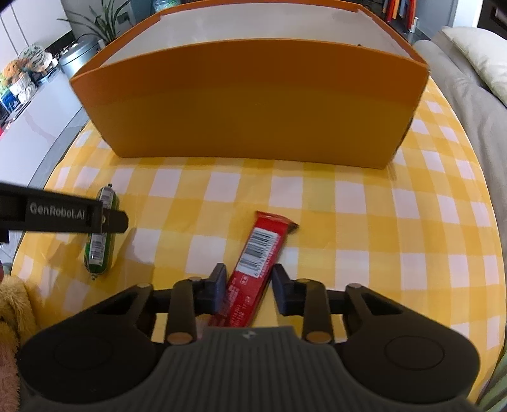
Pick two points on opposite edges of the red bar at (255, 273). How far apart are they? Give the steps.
Physical size ~ 2.1 cm
Edge pixels: (236, 265), (268, 279)
Apparent size = sqrt((268 - 236)**2 + (279 - 265)**2) = 35 px
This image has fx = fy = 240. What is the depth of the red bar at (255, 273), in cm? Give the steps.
Depth = focal length * physical size / apparent size = 240 * 2.1 / 35 = 14.4 cm
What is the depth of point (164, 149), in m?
0.217
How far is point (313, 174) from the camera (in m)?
0.202
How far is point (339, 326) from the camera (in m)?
0.128
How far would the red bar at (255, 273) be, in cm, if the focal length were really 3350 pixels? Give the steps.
Depth = focal length * physical size / apparent size = 3350 * 2.1 / 35 = 201.0 cm
